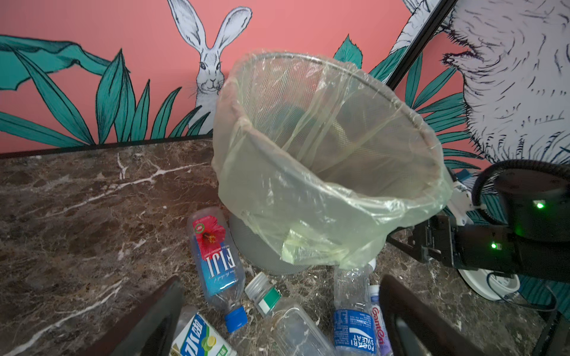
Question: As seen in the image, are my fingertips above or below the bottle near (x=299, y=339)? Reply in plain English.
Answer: In the image, the fingertips are above the bottle near (x=299, y=339).

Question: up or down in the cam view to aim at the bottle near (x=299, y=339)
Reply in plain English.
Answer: The gripper, to aim squarely at the bottle near (x=299, y=339), must move in the image down.

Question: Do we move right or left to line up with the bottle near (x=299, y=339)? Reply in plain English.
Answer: To line up with the bottle near (x=299, y=339), the gripper must shift right.

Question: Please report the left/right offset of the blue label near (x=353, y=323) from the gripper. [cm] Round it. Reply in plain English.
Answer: Compared with the fingertips, the blue label near (x=353, y=323) sits off to the side by 12 cm to the right.

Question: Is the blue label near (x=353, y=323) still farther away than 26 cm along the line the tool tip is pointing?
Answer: Nope

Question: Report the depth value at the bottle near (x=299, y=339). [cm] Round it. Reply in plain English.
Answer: The range from the camera to the bottle near (x=299, y=339) is 28 cm.

